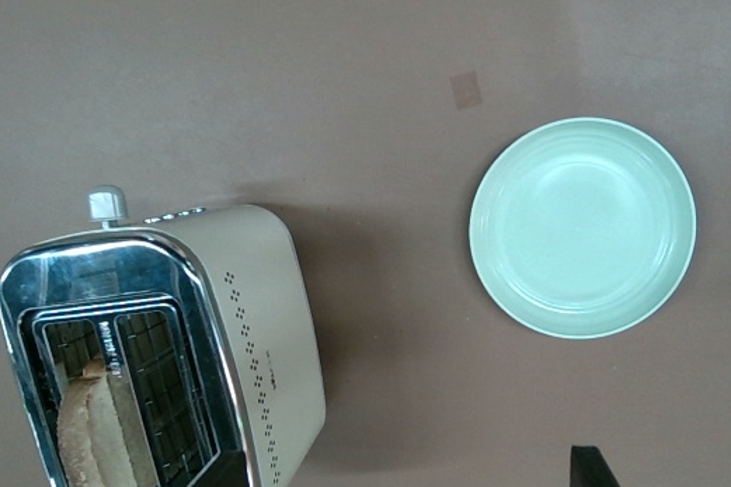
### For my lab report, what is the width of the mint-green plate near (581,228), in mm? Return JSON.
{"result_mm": 200}

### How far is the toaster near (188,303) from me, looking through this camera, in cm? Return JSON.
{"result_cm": 35.1}

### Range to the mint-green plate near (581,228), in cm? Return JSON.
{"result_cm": 49.9}

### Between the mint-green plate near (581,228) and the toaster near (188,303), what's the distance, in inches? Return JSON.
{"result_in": 13.0}

